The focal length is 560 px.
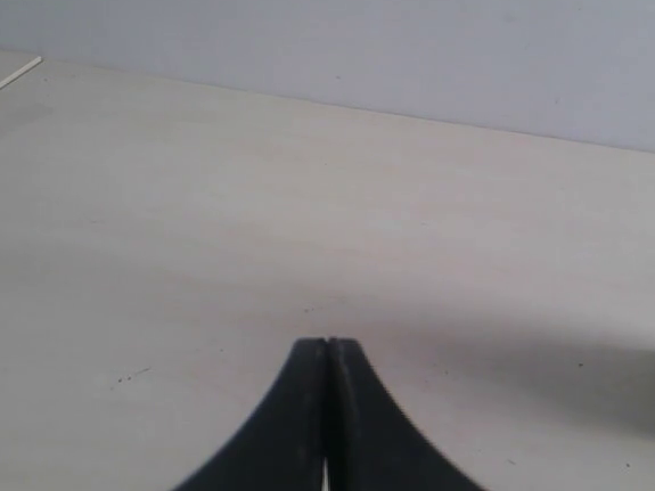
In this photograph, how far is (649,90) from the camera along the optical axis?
63.2 centimetres

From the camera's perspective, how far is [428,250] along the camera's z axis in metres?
0.46

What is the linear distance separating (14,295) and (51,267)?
0.105ft

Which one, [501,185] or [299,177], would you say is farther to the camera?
[501,185]

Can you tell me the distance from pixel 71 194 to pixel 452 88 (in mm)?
424

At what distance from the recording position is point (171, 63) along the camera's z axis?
655 millimetres

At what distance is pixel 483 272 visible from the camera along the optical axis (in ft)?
1.44

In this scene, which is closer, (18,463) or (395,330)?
(18,463)

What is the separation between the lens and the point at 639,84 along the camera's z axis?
0.63 meters

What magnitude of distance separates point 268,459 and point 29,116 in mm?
574

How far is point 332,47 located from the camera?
0.63 m

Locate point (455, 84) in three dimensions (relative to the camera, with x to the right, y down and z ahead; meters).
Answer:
(0.147, -0.185, 0.644)

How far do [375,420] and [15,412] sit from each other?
0.910ft

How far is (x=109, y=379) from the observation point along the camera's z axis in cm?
31.9

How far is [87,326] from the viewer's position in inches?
13.67

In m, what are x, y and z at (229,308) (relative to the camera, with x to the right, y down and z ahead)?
(-0.065, 0.042, 0.374)

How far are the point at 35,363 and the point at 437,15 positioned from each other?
1.660ft

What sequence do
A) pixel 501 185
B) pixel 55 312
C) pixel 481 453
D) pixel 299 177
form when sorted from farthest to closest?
pixel 501 185
pixel 299 177
pixel 55 312
pixel 481 453

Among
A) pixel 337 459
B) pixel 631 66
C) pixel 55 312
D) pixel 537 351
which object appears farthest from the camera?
pixel 631 66

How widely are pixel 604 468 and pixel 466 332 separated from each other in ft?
0.36

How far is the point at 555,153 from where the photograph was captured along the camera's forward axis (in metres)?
0.63

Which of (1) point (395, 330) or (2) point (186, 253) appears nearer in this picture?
(1) point (395, 330)

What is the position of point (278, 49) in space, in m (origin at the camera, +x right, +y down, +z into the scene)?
(-0.056, -0.224, 0.636)
